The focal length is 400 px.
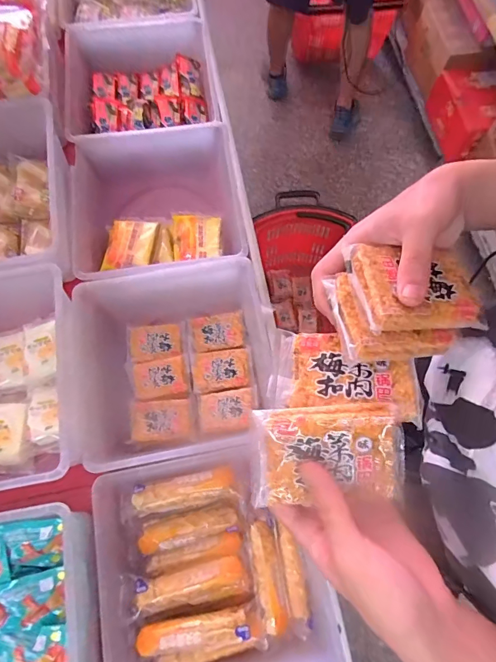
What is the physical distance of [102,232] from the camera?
31.50 inches

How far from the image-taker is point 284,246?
1.55 metres

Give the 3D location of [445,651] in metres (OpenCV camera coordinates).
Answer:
(0.122, 0.197, 0.247)

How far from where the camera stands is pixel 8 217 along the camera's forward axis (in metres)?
0.71

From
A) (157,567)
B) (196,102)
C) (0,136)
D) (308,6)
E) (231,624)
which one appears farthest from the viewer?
(308,6)

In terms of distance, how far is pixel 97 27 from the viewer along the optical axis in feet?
2.83

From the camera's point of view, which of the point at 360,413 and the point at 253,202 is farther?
the point at 253,202

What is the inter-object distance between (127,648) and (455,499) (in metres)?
0.50

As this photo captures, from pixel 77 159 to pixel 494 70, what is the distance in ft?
5.40

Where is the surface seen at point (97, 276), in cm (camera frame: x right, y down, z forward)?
(-25.0, -9.1, 66.8)

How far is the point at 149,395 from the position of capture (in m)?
0.69

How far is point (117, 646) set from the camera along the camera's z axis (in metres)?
0.54

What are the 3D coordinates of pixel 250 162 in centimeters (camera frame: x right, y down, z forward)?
(1.1, -74.5, 177.6)

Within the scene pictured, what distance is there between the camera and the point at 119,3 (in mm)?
946

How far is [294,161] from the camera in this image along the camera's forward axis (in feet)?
6.07

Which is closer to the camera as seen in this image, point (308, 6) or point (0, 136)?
point (0, 136)

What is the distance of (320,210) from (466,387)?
108.9 cm

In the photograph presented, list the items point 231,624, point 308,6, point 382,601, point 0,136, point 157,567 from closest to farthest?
point 382,601
point 231,624
point 157,567
point 0,136
point 308,6

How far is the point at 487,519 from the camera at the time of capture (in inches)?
11.37

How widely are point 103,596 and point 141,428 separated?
0.24 meters

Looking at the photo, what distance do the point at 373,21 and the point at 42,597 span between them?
2206 millimetres

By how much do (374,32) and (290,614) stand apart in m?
2.16

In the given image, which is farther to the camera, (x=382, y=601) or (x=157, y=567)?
(x=157, y=567)
